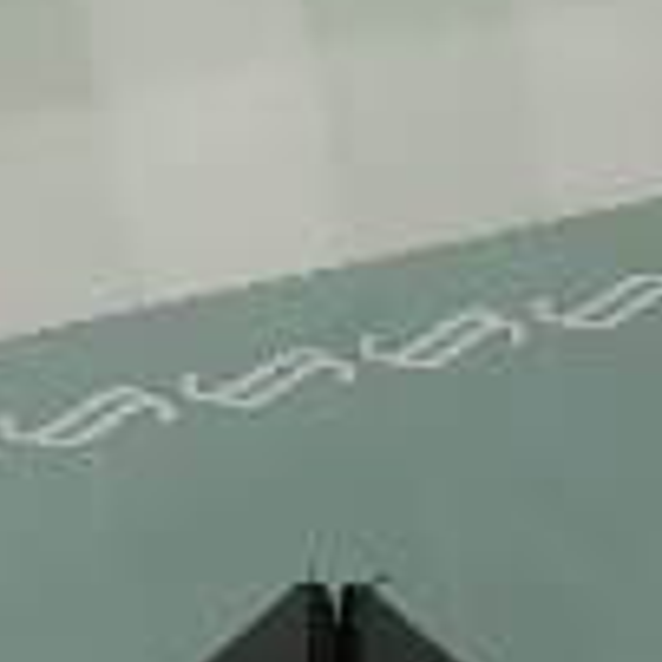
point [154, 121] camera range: 28.5 cm
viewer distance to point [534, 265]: 30.0 cm
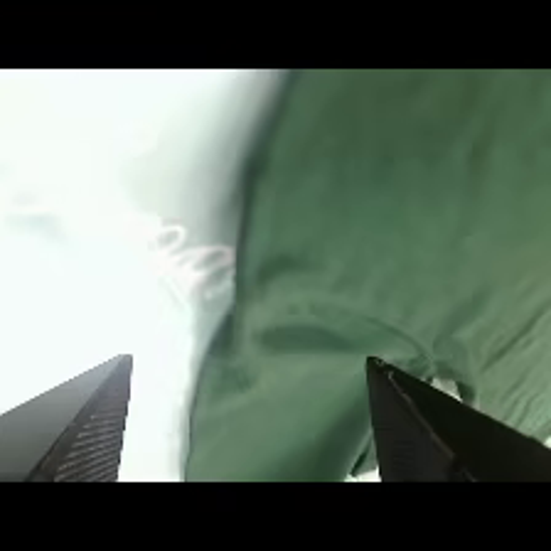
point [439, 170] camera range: 24.1 cm
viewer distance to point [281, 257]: 22.6 cm
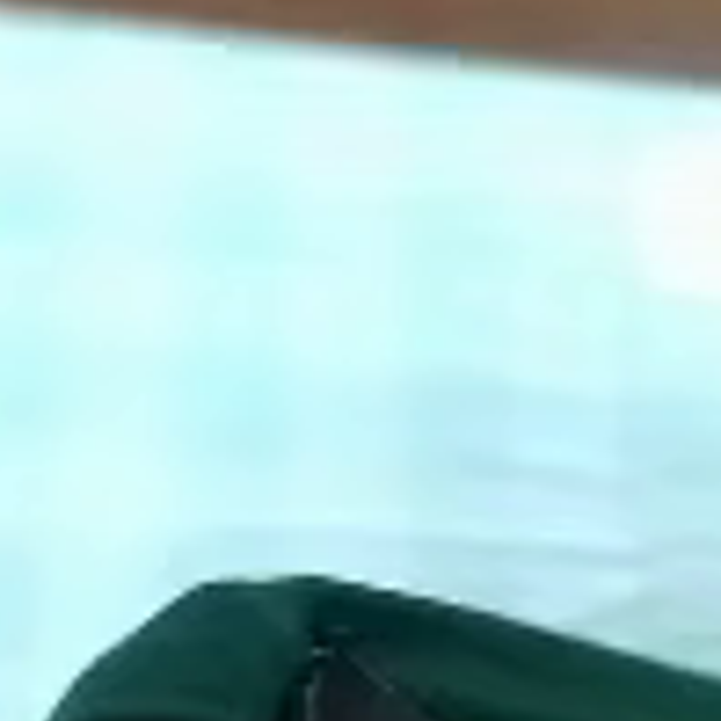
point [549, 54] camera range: 66.0 cm
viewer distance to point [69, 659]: 51.6 cm
